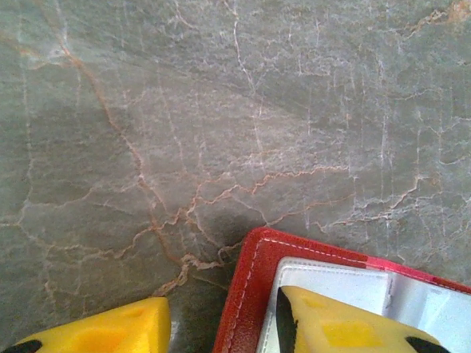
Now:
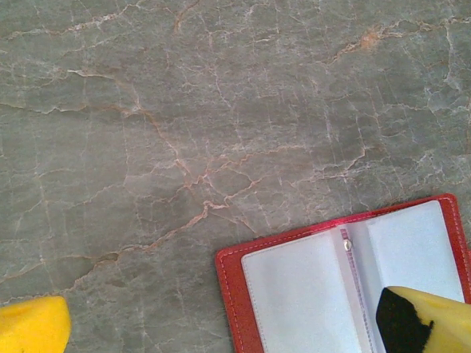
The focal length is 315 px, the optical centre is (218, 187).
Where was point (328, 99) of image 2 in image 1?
[392, 96]
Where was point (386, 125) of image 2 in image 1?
[448, 148]
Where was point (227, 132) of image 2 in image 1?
[239, 132]
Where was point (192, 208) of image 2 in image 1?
[161, 268]
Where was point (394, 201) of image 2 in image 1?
[432, 253]
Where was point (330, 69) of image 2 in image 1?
[405, 46]
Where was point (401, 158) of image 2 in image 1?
[452, 195]
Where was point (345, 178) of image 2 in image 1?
[388, 221]
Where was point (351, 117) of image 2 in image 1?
[413, 130]
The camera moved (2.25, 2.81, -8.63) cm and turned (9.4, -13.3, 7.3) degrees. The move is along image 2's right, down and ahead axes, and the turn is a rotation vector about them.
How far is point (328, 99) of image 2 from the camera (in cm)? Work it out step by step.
Match in image 1: (392, 96)
Lens distortion: small
Corrected for the turn = (392, 96) rotated by (-9.4, 13.3, -7.3) degrees = (480, 111)
Shift in x = 480 - 328 = 152 px
Pixels from centre = 480 - 218 = 262 px
Depth = (focal length * move right - pixels from centre * move ahead) / shift = (315 * 2.25 - 262 * (-8.63)) / 152 = (708.75 - (-2261.06)) / 152 = 2969.81 / 152 = 19.5 cm
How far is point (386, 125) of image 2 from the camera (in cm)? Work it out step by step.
Match in image 1: (448, 148)
Lens distortion: small
Corrected for the turn = (448, 148) rotated by (-9.4, 13.3, -7.3) degrees = (574, 156)
Shift in x = 574 - 386 = 188 px
Pixels from centre = 574 - 218 = 356 px
Depth = (focal length * move right - pixels from centre * move ahead) / shift = (315 * 2.25 - 356 * (-8.63)) / 188 = (708.75 - (-3072.28)) / 188 = 3781.03 / 188 = 20.1 cm
